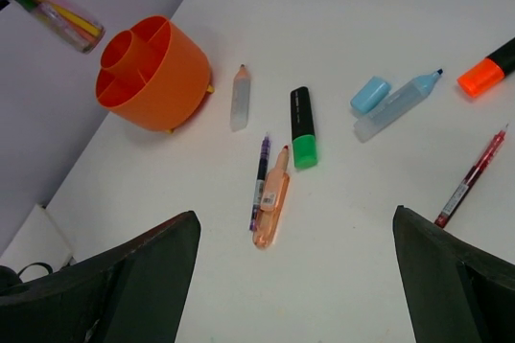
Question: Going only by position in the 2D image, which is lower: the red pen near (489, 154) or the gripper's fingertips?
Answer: The gripper's fingertips.

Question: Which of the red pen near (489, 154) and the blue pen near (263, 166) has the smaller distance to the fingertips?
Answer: The red pen.

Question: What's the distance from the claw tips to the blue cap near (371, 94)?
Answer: 26.9 cm.

